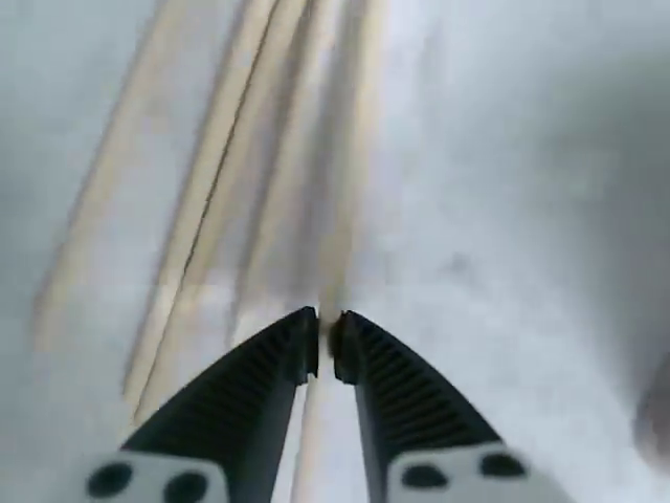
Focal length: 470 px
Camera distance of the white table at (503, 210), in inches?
approx. 5.4 inches
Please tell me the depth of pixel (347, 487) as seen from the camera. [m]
approx. 0.170 meters
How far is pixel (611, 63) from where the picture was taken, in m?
approx. 0.122 meters
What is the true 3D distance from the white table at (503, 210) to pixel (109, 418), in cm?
approx. 15.0 centimeters
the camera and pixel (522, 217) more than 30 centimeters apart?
nope
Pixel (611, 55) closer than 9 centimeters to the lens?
nope
